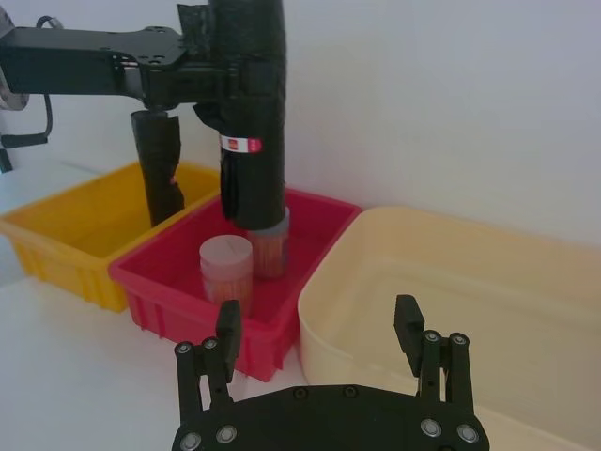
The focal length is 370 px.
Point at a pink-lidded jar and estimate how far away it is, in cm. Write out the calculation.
Pixel: (226, 254)
Endpoints: (202, 274), (252, 274)
Span in the image = 252 - 202 = 50 px
Real span ~ 4.6 cm
Distance from the camera = focal length * real span / span in the image = 370 * 4.6 / 50 = 34.0 cm
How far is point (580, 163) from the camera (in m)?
0.377
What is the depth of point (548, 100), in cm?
36.5
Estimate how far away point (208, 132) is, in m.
0.559
